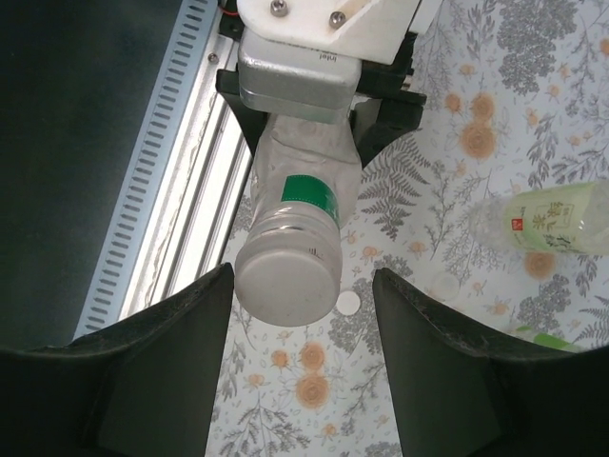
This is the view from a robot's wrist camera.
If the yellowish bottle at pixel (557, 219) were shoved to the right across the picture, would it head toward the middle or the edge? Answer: The edge
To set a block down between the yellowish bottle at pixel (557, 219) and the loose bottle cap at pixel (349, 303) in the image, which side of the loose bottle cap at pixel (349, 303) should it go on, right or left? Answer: Right
